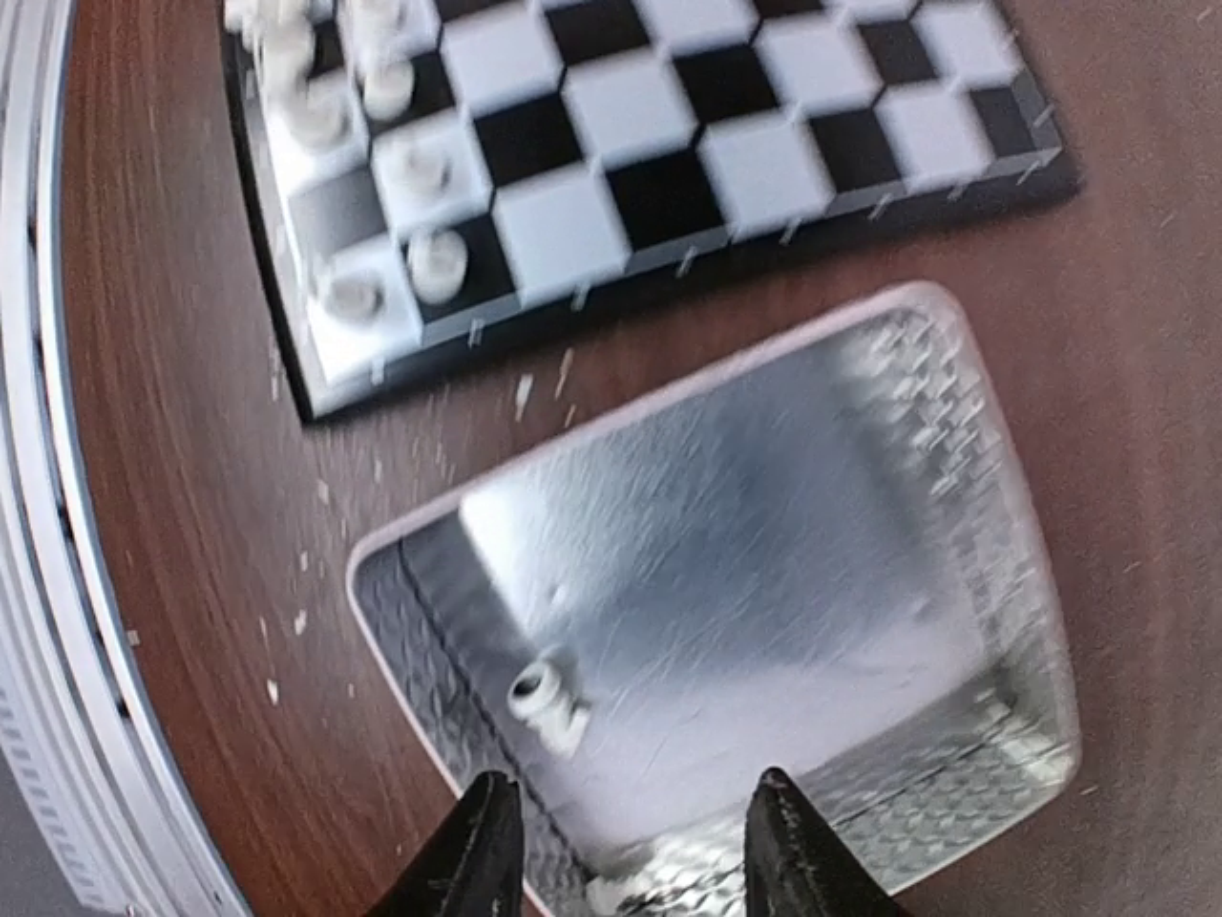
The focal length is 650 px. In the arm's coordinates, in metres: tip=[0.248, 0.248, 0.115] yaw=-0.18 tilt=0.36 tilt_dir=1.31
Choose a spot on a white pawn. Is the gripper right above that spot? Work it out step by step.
White pawn: at (434, 253)
Where the gripper would land: (619, 611)
Gap right in the picture ≈ -0.050 m
Gap up in the picture ≈ 0.110 m
Picture right, in the arm's axes = (cos(yaw), sin(yaw)) = (cos(-0.18), sin(-0.18)) = (0.984, -0.179)
Picture up, in the arm's axes = (-sin(yaw), cos(yaw)) = (0.179, 0.984)
Move = gap right * picture right + gap up * picture up = -0.050 * (0.984, -0.179) + 0.110 * (0.179, 0.984) = (-0.030, 0.117) m
Goal = tip + move = (0.248, 0.248) + (-0.030, 0.117) = (0.218, 0.365) m
Distance to move = sqrt((-0.030)^2 + 0.117^2) = 0.121 m
Lined up (within 0.02 m)? 0.121 >= 0.02, so no
